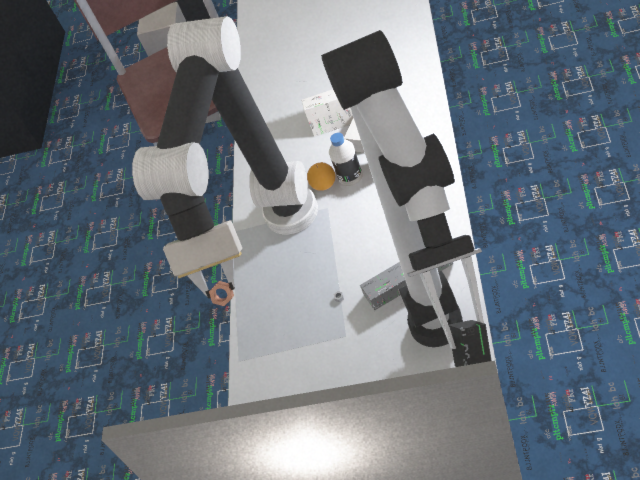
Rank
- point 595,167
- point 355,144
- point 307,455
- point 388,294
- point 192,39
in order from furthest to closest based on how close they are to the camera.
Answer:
point 595,167 → point 355,144 → point 388,294 → point 192,39 → point 307,455

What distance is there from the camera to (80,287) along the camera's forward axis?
3.354m

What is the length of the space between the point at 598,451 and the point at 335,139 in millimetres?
1146

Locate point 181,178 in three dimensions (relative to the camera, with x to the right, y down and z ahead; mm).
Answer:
(-241, -107, 1619)

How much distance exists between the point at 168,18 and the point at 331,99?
1375 mm

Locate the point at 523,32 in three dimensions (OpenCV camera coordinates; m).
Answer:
(0.777, -0.793, 3.558)

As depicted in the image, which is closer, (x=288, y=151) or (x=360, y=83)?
(x=360, y=83)

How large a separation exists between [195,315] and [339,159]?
4.040 ft

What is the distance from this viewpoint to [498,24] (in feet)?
11.883

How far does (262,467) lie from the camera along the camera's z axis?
1405 millimetres

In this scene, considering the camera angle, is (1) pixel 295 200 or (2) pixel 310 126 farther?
(2) pixel 310 126

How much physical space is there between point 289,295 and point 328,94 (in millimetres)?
521

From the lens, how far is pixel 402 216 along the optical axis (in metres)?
1.519

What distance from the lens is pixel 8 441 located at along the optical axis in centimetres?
302.3

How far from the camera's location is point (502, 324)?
9.209ft

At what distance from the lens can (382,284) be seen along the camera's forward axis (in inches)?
75.17

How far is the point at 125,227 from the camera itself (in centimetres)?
348.0

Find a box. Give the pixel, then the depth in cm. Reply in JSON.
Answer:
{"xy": [470, 343], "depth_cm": 137.8}
